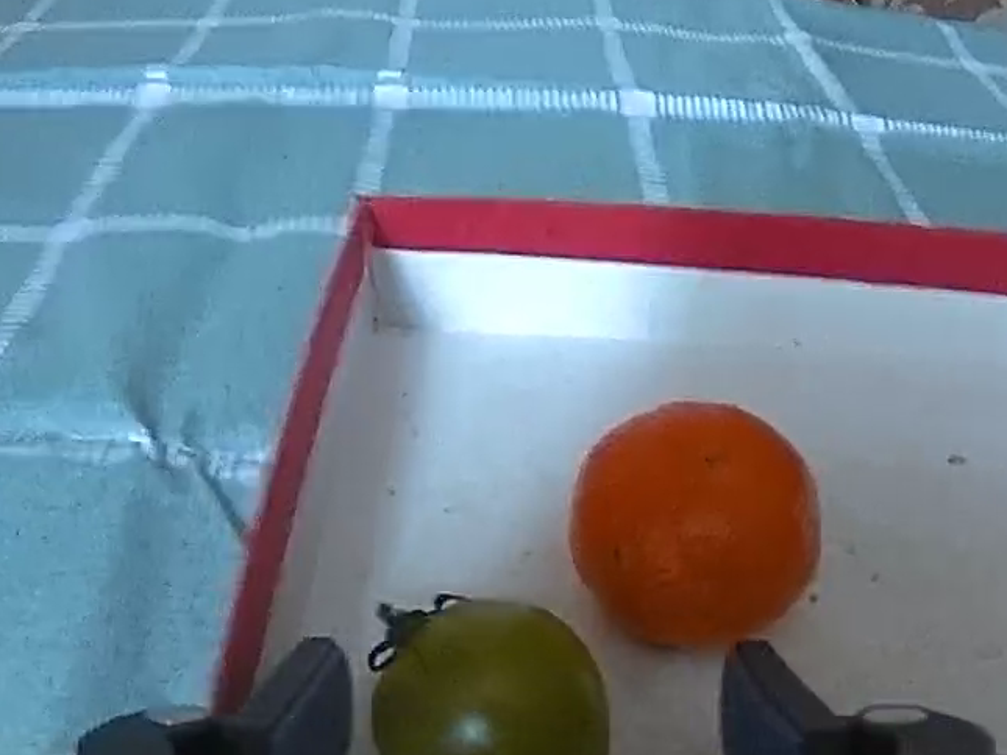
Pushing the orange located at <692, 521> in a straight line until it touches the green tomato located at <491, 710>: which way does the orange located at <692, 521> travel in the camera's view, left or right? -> left
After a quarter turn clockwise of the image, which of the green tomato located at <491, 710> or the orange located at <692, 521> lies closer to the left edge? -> the green tomato
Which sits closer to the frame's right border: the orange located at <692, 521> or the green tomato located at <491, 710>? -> the orange
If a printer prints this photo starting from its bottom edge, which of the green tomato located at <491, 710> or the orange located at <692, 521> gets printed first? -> the green tomato
